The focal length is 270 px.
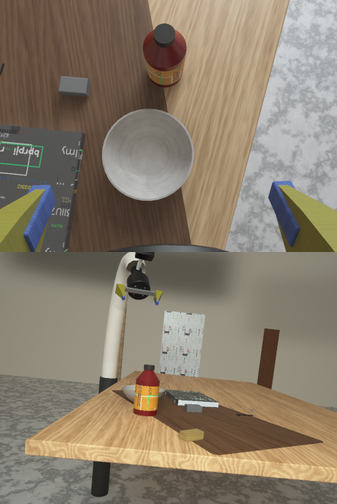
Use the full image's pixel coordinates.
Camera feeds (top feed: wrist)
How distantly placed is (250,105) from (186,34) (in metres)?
0.18

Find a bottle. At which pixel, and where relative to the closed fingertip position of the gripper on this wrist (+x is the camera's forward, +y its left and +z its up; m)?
(164,55), offset (0.254, 0.002, 0.135)

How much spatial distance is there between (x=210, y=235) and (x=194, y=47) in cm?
34.2

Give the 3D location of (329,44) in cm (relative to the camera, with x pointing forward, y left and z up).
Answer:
(115.6, -69.5, 35.0)

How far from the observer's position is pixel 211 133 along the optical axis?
0.48 metres

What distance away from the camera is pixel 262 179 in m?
1.06

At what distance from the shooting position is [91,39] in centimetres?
51.2

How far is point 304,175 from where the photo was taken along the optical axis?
3.487ft

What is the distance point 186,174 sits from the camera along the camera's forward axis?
0.43 metres

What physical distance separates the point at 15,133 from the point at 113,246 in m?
0.26

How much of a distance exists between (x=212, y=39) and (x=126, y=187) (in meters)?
0.32

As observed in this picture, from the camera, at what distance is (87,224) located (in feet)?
1.50

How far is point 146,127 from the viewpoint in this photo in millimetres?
472

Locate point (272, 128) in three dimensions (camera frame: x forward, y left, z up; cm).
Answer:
(109.4, -42.3, -1.2)

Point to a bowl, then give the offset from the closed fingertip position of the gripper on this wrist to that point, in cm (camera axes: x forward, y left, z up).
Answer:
[147, 154], offset (33.7, 3.3, -1.8)

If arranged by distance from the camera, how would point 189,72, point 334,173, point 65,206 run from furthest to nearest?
point 334,173, point 189,72, point 65,206

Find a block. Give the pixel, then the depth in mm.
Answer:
(74, 86), 474 mm

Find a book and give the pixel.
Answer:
(42, 167)

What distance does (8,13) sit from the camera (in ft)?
1.71

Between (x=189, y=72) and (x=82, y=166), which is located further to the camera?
(x=189, y=72)

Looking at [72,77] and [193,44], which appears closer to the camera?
[72,77]
